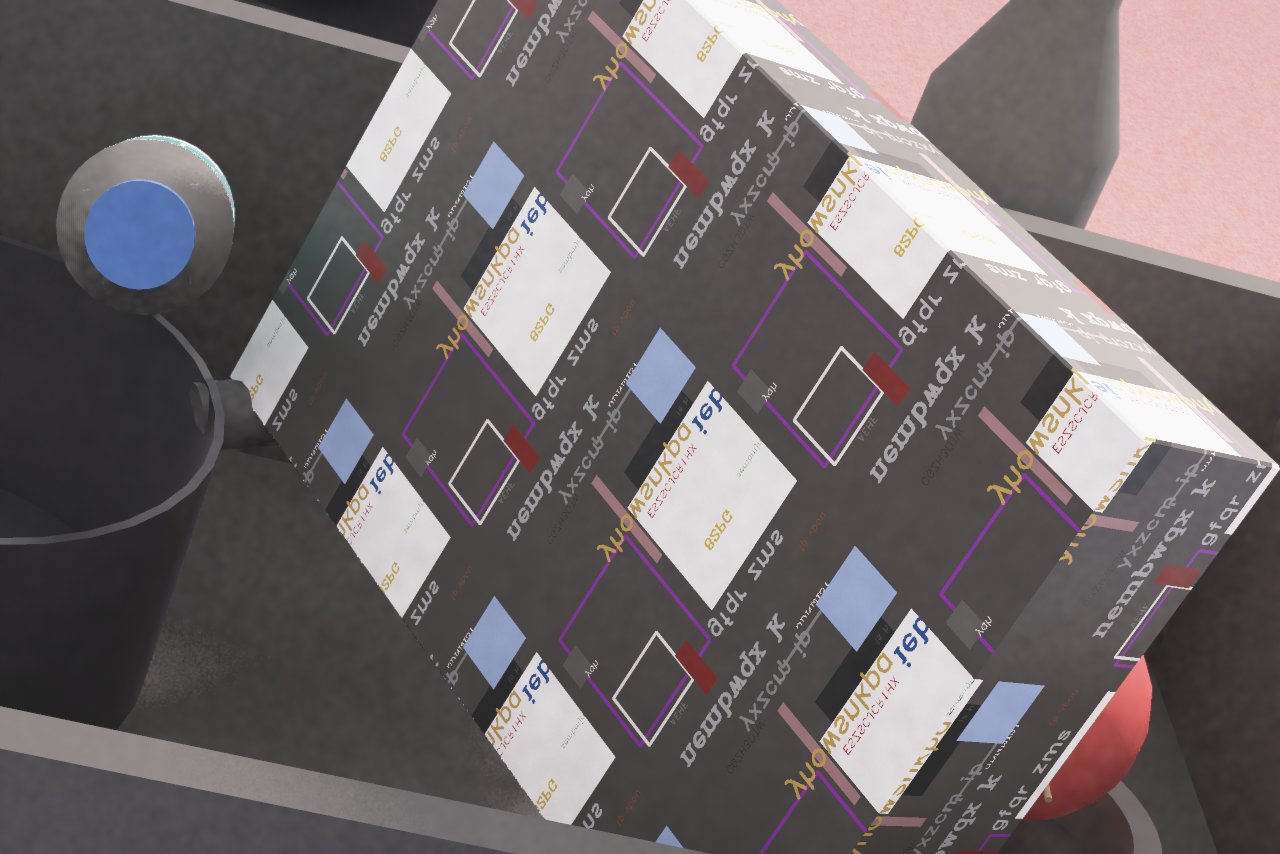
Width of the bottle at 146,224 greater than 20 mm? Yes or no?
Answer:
yes
